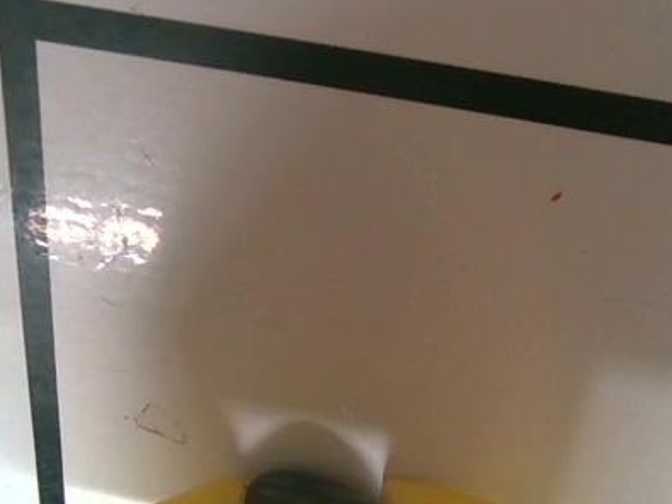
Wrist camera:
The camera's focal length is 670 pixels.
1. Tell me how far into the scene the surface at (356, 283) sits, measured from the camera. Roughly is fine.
about 0.08 meters
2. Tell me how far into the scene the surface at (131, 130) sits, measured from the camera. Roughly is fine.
about 0.07 meters
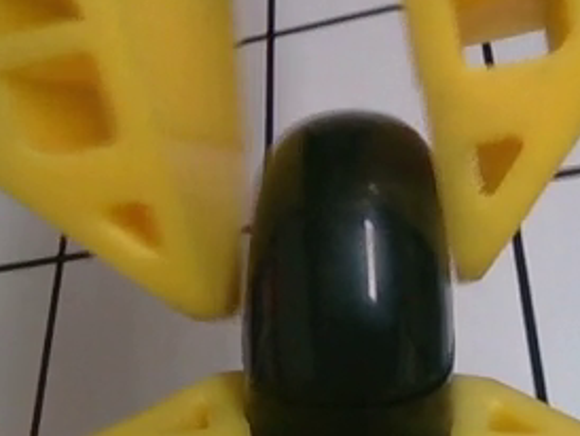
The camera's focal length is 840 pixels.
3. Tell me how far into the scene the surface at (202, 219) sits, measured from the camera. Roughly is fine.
about 0.09 meters
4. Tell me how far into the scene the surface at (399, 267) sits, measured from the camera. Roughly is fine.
about 0.08 meters
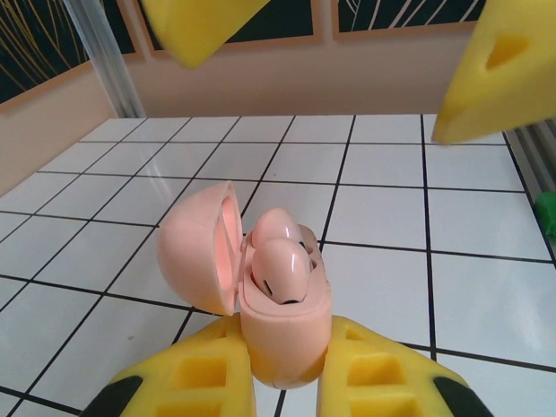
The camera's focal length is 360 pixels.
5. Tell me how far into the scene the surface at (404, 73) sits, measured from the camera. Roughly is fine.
about 0.57 meters
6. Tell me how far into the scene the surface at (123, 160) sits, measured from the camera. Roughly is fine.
about 0.57 meters
